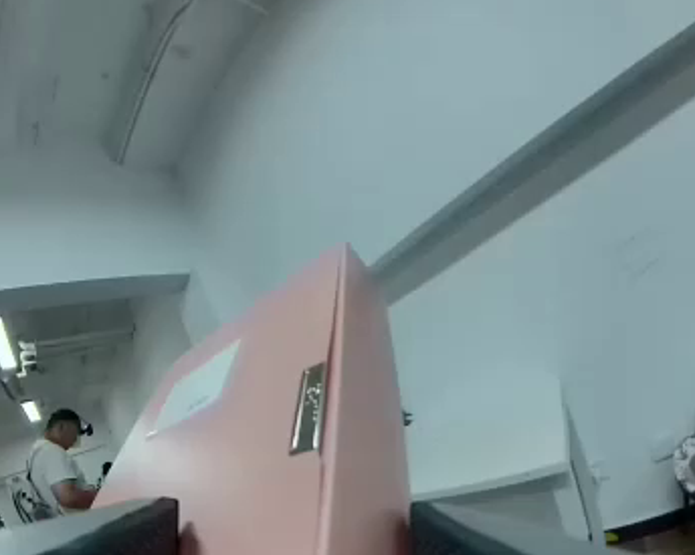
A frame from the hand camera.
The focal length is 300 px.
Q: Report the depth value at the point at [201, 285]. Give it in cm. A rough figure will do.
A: Maybe 181 cm.
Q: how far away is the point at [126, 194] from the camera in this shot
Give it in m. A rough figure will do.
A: I'd say 1.84 m.
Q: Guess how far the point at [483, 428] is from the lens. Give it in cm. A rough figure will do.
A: Its depth is about 119 cm.
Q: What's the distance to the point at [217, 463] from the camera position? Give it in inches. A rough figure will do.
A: The point at [217, 463] sits about 4 in away.
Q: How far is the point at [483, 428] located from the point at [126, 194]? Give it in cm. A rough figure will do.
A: About 257 cm, straight-line.
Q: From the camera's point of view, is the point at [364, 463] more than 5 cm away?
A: yep
